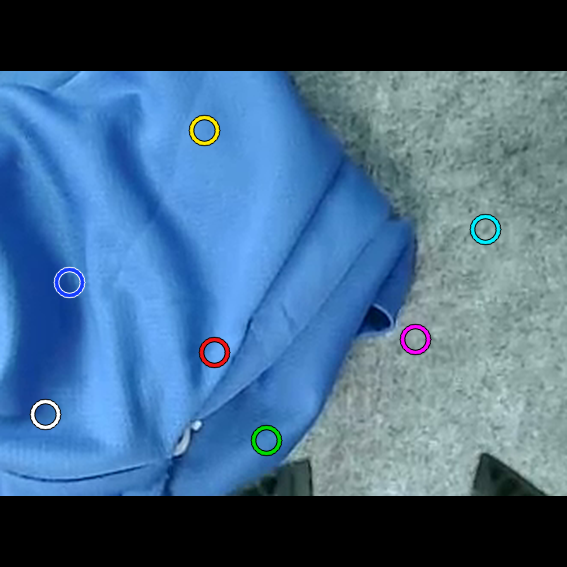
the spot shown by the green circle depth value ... 213 millimetres
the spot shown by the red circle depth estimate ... 200 millimetres
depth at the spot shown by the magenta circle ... 230 millimetres
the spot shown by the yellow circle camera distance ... 210 millimetres
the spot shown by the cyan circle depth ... 223 millimetres
